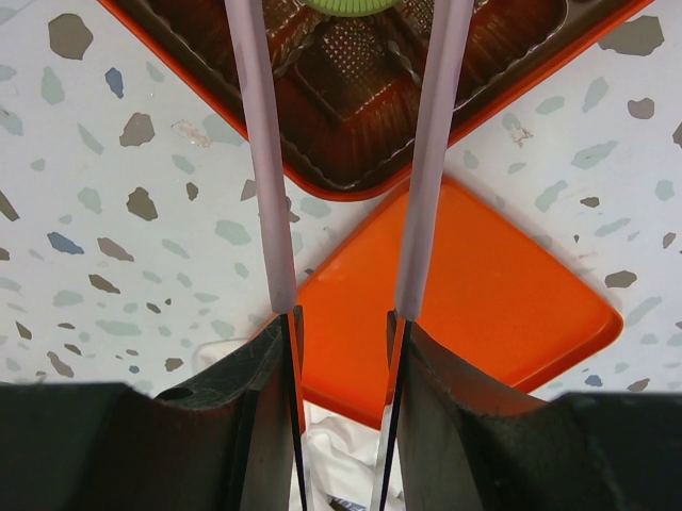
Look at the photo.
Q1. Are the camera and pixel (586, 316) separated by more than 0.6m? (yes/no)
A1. no

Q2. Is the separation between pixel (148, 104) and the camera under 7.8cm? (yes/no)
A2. no

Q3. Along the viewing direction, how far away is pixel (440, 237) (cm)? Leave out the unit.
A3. 22.4

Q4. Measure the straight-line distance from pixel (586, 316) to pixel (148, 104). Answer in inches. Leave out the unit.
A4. 10.8

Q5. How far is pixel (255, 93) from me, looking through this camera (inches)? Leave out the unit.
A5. 3.7

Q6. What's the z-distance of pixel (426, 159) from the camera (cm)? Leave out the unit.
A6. 9.8

